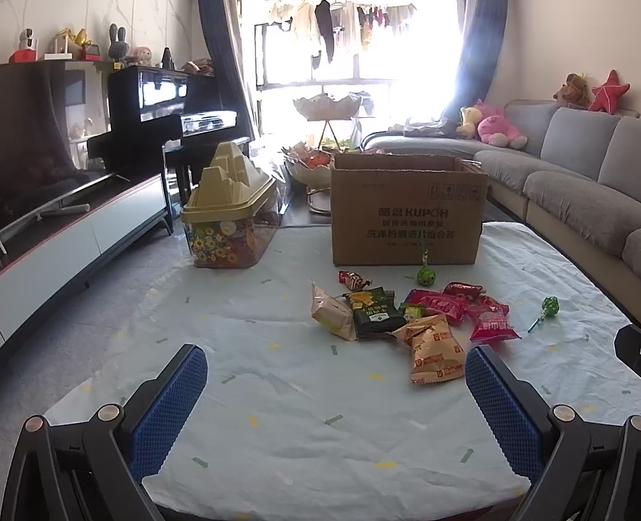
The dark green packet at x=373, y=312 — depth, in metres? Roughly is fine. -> The dark green packet at x=373, y=312 sits about 0.34 metres away.
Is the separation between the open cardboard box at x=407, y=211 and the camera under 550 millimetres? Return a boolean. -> true
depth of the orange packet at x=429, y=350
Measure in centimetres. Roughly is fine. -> Roughly 27 centimetres.
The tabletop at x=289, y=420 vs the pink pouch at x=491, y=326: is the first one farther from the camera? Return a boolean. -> false
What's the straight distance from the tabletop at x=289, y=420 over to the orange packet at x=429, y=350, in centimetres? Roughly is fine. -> 14 centimetres or so.
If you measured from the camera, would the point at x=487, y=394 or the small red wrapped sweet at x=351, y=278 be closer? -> The point at x=487, y=394.
